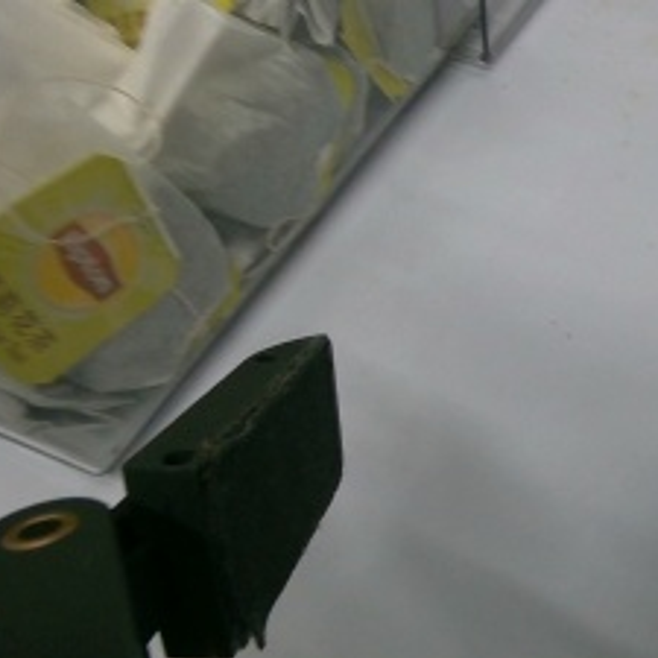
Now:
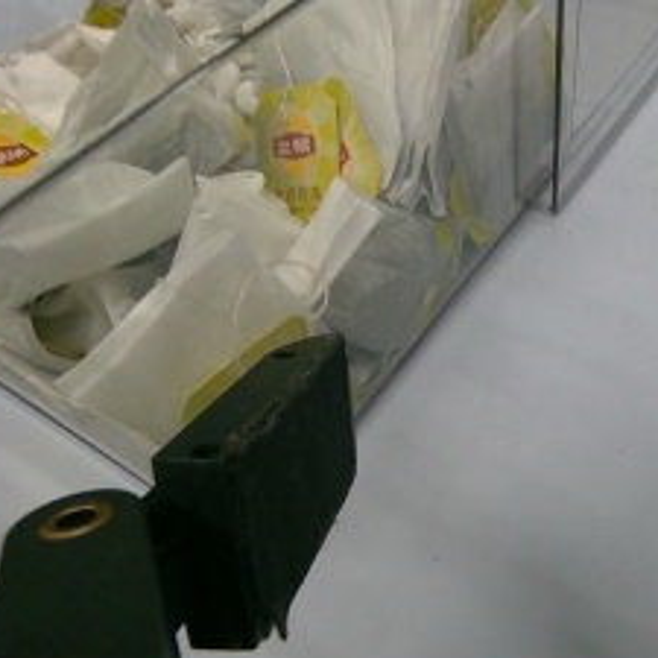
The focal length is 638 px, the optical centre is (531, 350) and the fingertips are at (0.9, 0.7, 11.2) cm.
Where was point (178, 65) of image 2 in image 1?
out of view
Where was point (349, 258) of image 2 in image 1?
[187, 85]
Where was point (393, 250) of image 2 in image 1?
[264, 88]
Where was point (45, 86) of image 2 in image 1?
out of view
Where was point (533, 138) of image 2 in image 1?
out of view
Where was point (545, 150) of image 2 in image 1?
out of view
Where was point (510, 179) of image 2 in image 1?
[427, 17]
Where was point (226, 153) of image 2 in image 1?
out of view
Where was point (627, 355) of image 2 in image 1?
[577, 224]
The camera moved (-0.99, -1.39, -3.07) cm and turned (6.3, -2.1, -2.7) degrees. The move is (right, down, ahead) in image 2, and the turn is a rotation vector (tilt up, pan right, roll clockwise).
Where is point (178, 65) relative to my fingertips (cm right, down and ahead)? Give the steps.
Match in image 1: out of view, so can't triangulate
Depth by eye ≈ 13.6 cm
Right of the camera = (x − centre x) × depth ÷ focal length = (178 − 531) × 13.6 ÷ 638 = -7.5 cm
Down from the camera = (y − centre y) × depth ÷ focal length = (65 − 350) × 13.6 ÷ 638 = -6.1 cm
From the fingertips = (right, down, depth) − fingertips = (-7.5, -6.1, 13.6) − (0.9, 0.7, 11.2) = (-8.4, -6.8, 2.4) cm
Would the fingertips close on that exact spot? no
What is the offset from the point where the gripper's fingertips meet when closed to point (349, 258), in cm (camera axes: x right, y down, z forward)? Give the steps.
Match in image 1: (187, 85)
Lens distortion: small
Corrected for the turn = (187, 85) rotated by (-6.3, 2.1, 2.7) degrees = (240, 154)
Disparity in x = 240 − 349 = -109 px
Pixels from centre = 240 − 531 = -291 px
Depth = (focal length × move right − pixels from centre × move ahead) ÷ disparity = (638 × (-0.99) − (-291) × (-3.07)) ÷ (-109) = (-631.62 − 893.37) ÷ (-109) = -1524.99 ÷ (-109) = 14.0 cm
Right of the camera = (x − centre x) × depth ÷ focal length = (349 − 531) × 14.0 ÷ 638 = -4.0 cm
Down from the camera = (y − centre y) × depth ÷ focal length = (258 − 350) × 14.0 ÷ 638 = -2.0 cm
From the fingertips = (right, down, depth) − fingertips = (-4.0, -2.0, 14.0) − (0.9, 0.7, 11.2) = (-4.9, -2.7, 2.8) cm
Would the fingertips close on that exact spot? no
